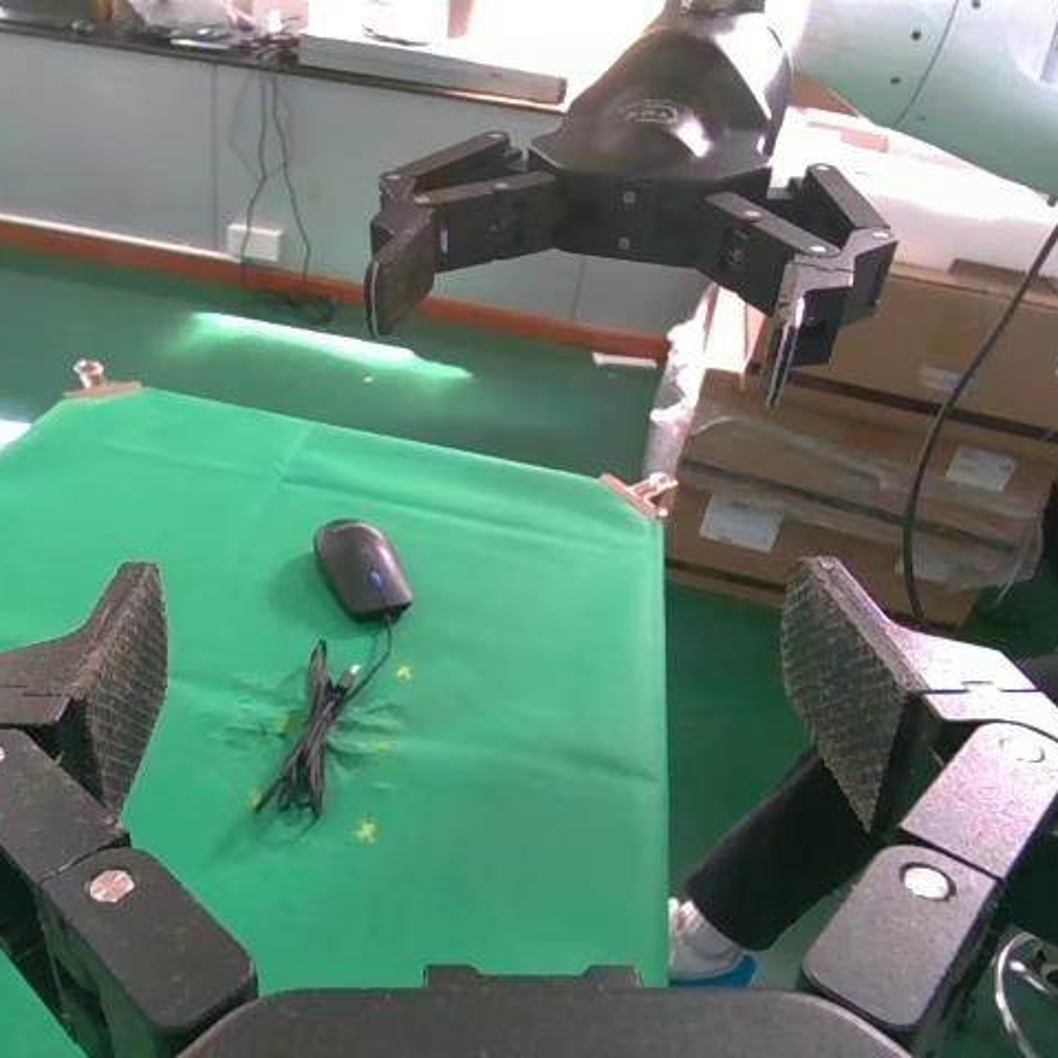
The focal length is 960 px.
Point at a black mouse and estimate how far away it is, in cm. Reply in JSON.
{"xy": [360, 569], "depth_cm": 72.7}
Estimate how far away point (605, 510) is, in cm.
86.4
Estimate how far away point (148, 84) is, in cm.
273.8
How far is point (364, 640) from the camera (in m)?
0.689
